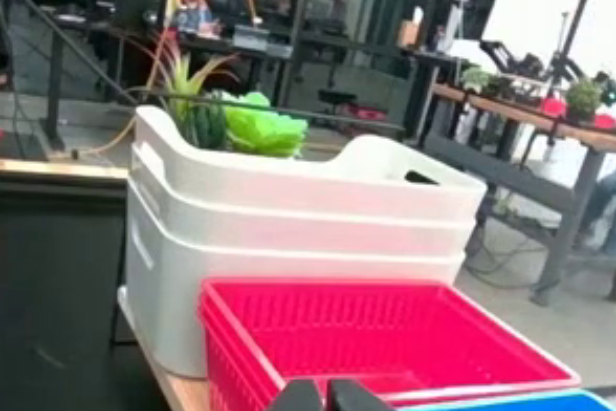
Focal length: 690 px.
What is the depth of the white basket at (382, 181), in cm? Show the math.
Actual size ≈ 20.6 cm
Edge pixels: (134, 149), (483, 194)
Size in the image = √((483 - 134)² + (194 - 149)²) = 352 px
Depth = focal length · actual size / size in the image = 690 · 20.6 / 352 = 40.4 cm
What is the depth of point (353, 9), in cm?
411.8
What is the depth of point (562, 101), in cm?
311.5
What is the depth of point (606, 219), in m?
3.674
